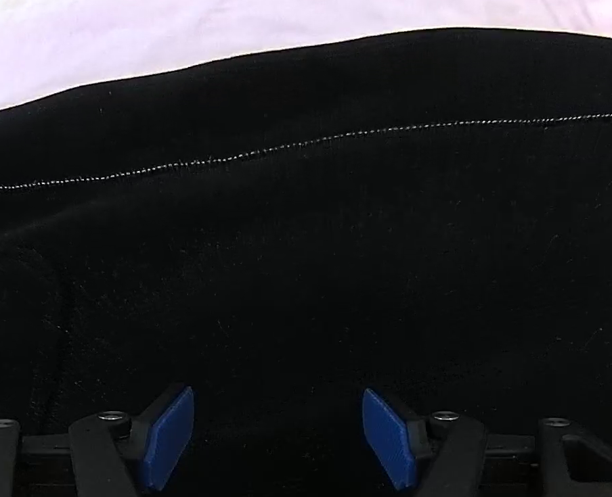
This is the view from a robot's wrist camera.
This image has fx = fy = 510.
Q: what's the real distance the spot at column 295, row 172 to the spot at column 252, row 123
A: 38 millimetres
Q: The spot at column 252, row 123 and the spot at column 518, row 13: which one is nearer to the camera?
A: the spot at column 252, row 123
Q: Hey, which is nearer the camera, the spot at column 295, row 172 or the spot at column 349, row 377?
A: the spot at column 349, row 377
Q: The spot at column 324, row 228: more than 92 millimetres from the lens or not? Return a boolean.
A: true
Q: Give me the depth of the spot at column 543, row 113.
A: 224 millimetres
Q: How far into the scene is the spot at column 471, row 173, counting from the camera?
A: 213 millimetres
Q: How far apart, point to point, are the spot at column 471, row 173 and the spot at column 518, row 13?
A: 165 millimetres
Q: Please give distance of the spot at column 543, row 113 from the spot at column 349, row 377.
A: 162 millimetres
